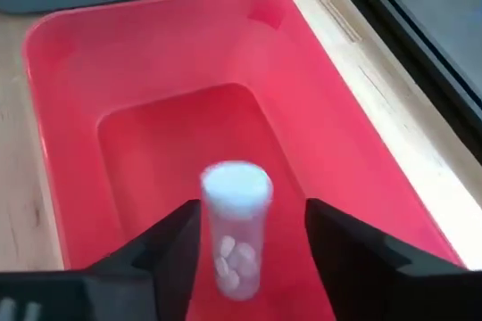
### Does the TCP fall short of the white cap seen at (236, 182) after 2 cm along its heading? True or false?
False

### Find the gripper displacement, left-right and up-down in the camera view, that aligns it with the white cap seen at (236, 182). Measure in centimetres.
Slide 0.8 cm to the left and 0.7 cm up.

